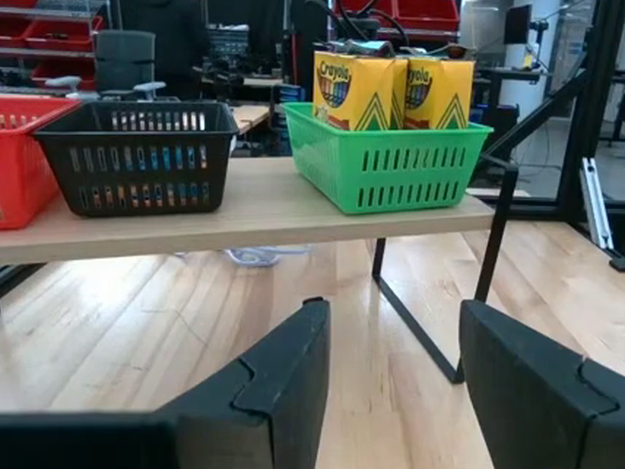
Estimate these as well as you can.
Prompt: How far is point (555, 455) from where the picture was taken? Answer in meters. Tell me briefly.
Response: Close to 0.062 metres.

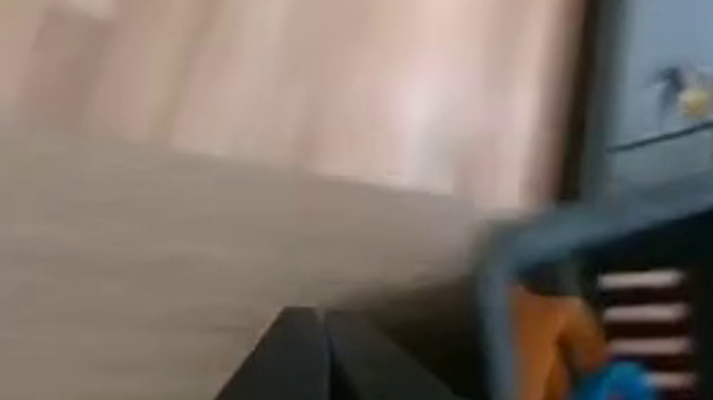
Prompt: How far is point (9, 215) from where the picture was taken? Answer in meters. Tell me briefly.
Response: Close to 0.252 metres.

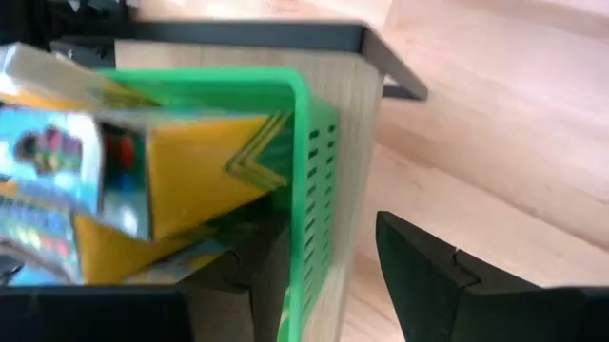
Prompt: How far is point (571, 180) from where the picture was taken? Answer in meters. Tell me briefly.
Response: Close to 0.225 metres.

